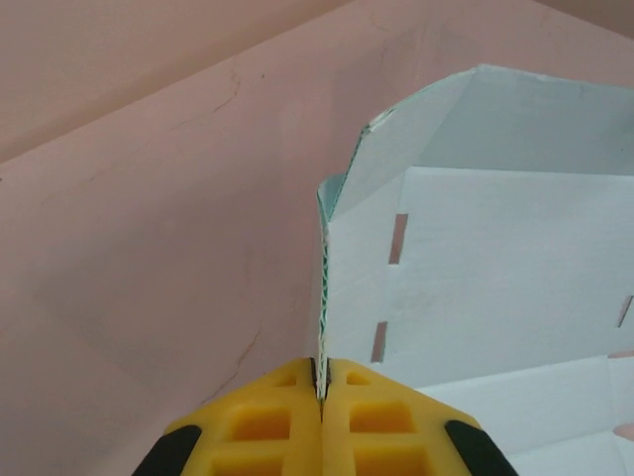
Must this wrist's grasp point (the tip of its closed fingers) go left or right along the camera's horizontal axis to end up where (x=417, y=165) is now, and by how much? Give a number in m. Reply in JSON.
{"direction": "right", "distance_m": 0.029}

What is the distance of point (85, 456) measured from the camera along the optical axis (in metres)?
0.219

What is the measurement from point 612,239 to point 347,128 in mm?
274

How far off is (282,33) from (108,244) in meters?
0.351

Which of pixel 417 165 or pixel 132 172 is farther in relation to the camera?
pixel 132 172

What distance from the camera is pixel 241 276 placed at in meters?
0.290

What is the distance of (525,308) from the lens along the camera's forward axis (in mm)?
158

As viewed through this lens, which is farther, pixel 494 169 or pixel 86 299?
pixel 86 299

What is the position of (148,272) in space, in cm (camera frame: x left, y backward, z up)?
(12.6, -28.8, -2.6)

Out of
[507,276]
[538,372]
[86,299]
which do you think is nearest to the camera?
[507,276]

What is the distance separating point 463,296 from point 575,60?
0.502 m

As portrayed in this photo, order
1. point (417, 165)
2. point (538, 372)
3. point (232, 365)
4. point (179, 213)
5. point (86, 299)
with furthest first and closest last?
point (179, 213) > point (86, 299) > point (232, 365) > point (538, 372) > point (417, 165)

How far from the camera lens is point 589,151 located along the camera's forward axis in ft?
0.436

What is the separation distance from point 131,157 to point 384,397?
351mm

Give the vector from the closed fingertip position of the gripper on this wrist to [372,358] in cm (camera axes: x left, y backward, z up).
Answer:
(-1.9, -5.0, -1.0)

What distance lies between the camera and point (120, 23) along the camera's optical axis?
35.5 centimetres

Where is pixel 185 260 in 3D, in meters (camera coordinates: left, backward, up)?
(0.100, -0.296, -0.017)

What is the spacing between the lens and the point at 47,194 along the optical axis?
1.065ft

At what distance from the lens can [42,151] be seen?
354 mm

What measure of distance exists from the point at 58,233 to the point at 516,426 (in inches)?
13.11

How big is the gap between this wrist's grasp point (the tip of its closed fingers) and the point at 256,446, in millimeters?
37

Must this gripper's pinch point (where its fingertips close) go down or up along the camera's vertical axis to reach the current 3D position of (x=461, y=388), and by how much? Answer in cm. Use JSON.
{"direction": "down", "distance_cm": 2.9}

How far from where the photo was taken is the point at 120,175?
1.118 feet

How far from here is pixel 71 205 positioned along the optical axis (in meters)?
0.319

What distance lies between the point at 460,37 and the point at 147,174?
1.411ft

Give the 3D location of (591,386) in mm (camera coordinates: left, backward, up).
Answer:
(-133, -187, -72)

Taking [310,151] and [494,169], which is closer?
[494,169]
